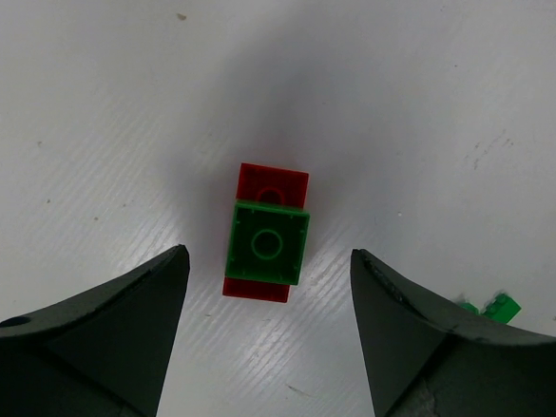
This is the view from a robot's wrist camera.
For this image, determine the depth of the spot at (347, 416). [millimetres]
218 mm
Out of the red lego @ (274, 179) and the green lego @ (499, 308), which is closer in?
The red lego
Say the depth of the spot at (381, 14). [millimetres]
185 mm
Tell which is farther away: the spot at (469, 316) or the spot at (247, 391).
The spot at (247, 391)
